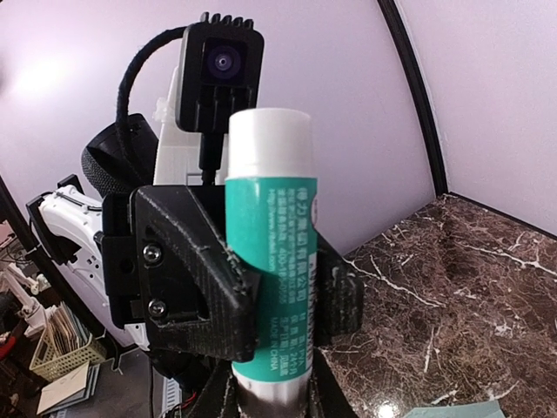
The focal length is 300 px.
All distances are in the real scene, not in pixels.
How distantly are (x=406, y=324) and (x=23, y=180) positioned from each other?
826mm

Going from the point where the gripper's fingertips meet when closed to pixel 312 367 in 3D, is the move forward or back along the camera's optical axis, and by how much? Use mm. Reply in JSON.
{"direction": "back", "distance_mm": 20}

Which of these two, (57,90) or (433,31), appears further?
(433,31)

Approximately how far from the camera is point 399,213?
746 mm

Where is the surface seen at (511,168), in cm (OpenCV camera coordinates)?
(51.5, -8.8, 49.0)

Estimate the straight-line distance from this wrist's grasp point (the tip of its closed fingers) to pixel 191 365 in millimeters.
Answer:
473

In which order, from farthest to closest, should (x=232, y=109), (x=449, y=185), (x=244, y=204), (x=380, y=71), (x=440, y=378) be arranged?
(x=449, y=185)
(x=380, y=71)
(x=440, y=378)
(x=232, y=109)
(x=244, y=204)

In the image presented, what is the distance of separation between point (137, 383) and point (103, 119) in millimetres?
579

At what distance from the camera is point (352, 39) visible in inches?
23.52

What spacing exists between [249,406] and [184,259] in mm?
43

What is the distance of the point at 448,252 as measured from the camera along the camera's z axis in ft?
1.761

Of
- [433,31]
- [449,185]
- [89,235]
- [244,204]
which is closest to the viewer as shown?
[244,204]

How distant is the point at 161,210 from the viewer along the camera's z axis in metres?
0.092

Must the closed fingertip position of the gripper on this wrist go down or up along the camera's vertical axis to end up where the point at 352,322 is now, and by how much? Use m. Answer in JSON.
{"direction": "up", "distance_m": 0.023}

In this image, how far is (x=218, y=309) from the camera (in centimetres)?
6.2

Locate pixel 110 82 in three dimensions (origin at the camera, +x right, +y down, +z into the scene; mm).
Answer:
(-321, -256, 505)

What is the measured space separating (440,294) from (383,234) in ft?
0.829

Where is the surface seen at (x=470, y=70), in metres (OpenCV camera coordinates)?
(0.419, -0.292, 0.480)

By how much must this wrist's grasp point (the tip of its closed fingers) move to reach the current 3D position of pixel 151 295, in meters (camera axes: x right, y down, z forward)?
(-0.045, -0.020, 0.010)

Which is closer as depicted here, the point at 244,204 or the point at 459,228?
the point at 244,204

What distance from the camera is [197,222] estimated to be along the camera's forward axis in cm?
8.5

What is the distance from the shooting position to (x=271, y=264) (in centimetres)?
6.7

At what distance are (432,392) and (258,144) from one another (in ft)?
1.424

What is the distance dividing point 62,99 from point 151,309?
1.989 feet

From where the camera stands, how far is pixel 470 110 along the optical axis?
0.540 meters

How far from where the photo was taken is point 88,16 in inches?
17.56

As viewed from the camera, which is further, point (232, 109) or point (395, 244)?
point (395, 244)
